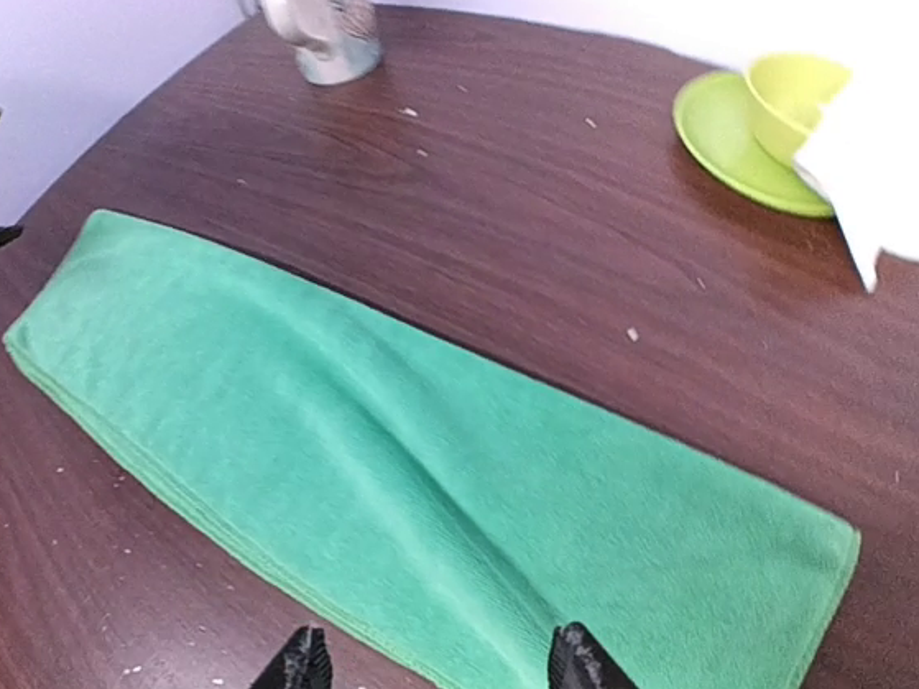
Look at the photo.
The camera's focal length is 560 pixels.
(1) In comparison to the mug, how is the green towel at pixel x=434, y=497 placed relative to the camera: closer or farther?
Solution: closer
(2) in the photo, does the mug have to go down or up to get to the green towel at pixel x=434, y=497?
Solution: down
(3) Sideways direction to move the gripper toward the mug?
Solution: left
